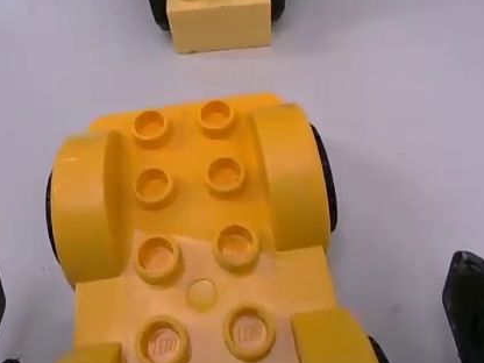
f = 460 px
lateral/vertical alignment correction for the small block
Left by 0.001 meters and up by 0.032 meters.
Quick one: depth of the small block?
0.148 meters.
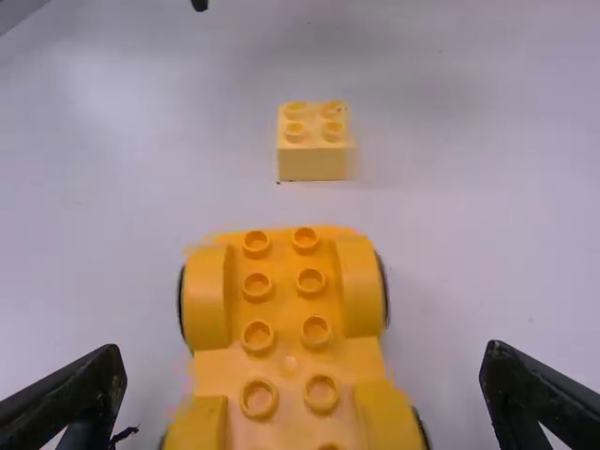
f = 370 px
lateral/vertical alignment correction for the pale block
Right by 0.005 meters and up by 0.037 meters.
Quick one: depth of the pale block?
0.157 meters.
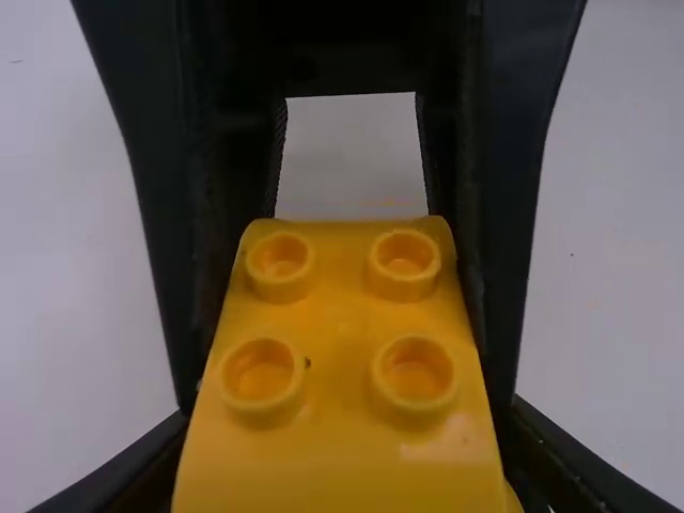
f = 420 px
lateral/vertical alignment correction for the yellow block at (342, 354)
Left by 0.002 meters and up by 0.032 meters.
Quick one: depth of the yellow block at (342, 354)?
0.064 meters.
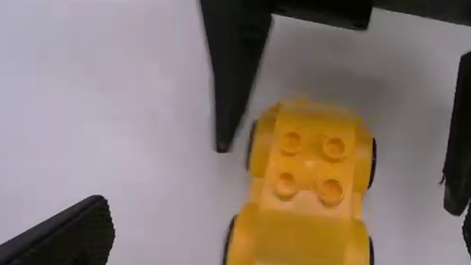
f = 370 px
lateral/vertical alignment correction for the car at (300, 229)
Right by 0.004 meters and down by 0.033 meters.
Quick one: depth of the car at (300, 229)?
0.132 meters.
